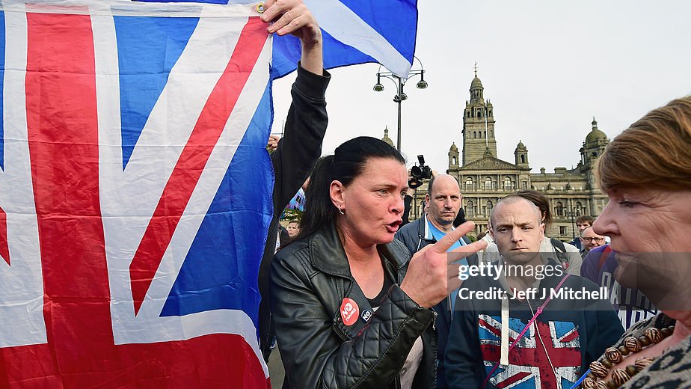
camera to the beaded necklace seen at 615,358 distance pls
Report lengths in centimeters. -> around 68.1 cm
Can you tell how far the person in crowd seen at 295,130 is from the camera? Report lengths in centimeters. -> around 111.8 cm
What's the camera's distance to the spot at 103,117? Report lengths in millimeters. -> around 1099 mm
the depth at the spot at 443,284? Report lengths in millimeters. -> around 771 mm
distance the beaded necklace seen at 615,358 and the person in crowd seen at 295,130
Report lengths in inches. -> around 32.3 in
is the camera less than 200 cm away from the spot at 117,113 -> yes
